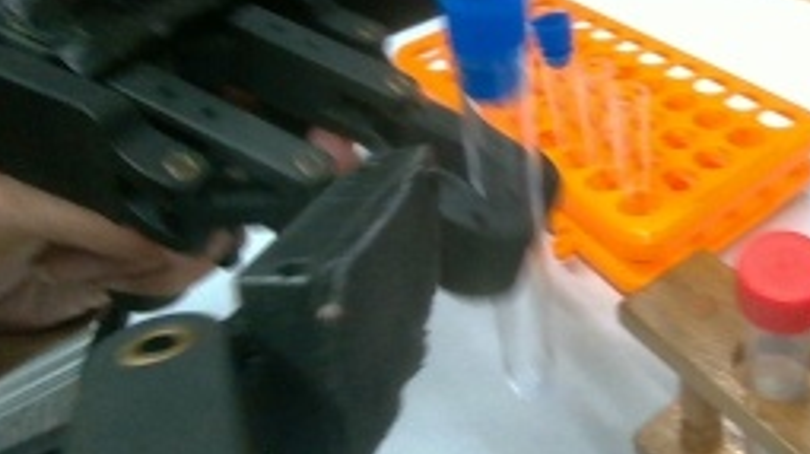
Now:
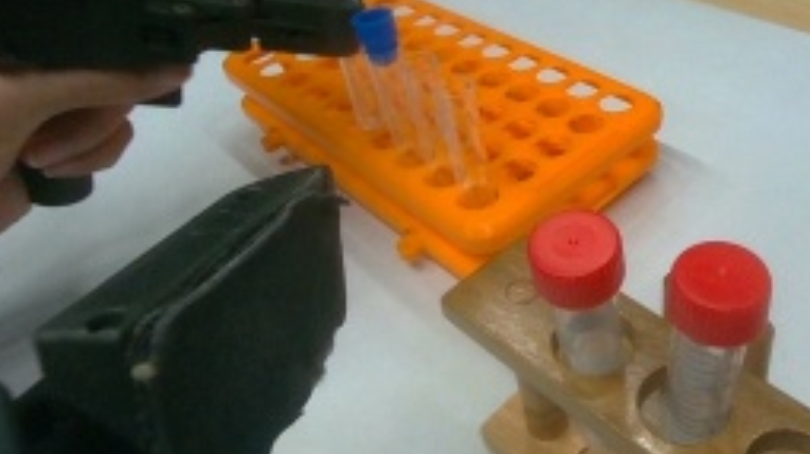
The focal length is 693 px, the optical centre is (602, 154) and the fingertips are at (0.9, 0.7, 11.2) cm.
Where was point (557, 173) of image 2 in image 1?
[717, 185]
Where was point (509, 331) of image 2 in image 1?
[687, 344]
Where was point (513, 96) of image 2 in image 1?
[669, 105]
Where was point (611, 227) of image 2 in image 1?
out of view
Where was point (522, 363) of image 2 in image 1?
[700, 377]
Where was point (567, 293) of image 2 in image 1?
[771, 316]
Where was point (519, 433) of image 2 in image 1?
[672, 444]
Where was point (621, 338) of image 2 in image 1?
[807, 366]
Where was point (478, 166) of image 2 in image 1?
[639, 173]
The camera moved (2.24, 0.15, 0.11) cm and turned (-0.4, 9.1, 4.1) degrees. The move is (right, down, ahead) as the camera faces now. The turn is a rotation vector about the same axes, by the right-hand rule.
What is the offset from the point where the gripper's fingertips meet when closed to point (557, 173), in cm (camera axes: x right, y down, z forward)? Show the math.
In image 1: (717, 185)
Lens distortion: small
With the camera's turn undone = (717, 185) rotated by (0.4, -9.1, -4.1) degrees = (608, 175)
Disparity in x = 608 - 557 = 51 px
Pixels from centre = 608 - 602 = 6 px
Depth = (focal length * move right - pixels from centre * move ahead) / disparity = (693 * 2.24 - 6 * 0.11) / 51 = (1552.32 - 0.66) / 51 = 1551.66 / 51 = 30.4 cm
Right of the camera = (x - centre x) * depth / focal length = (557 - 602) * 30.4 / 693 = -2.0 cm
Down from the camera = (y - centre y) * depth / focal length = (173 - 154) * 30.4 / 693 = 0.8 cm
Offset = (right, down, depth) - fingertips = (-2.0, 0.8, 30.4) - (0.9, 0.7, 11.2) = (-2.9, 0.1, 19.2) cm
Would the fingertips close on that exact spot? no
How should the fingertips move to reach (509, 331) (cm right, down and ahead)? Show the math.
In image 1: (687, 344)
Lens distortion: small
With the camera's turn undone = (687, 344) rotated by (0.4, -9.1, -4.1) degrees = (590, 335)
Disparity in x = 590 - 509 = 81 px
Pixels from centre = 590 - 602 = -12 px
Depth = (focal length * move right - pixels from centre * move ahead) / disparity = (693 * 2.24 - (-12) * 0.11) / 81 = (1552.32 - (-1.32)) / 81 = 1553.64 / 81 = 19.2 cm
Right of the camera = (x - centre x) * depth / focal length = (509 - 602) * 19.2 / 693 = -2.6 cm
Down from the camera = (y - centre y) * depth / focal length = (331 - 154) * 19.2 / 693 = 4.9 cm
Offset = (right, down, depth) - fingertips = (-2.6, 4.9, 19.2) - (0.9, 0.7, 11.2) = (-3.5, 4.2, 8.0) cm
Would the fingertips close on that exact spot? no
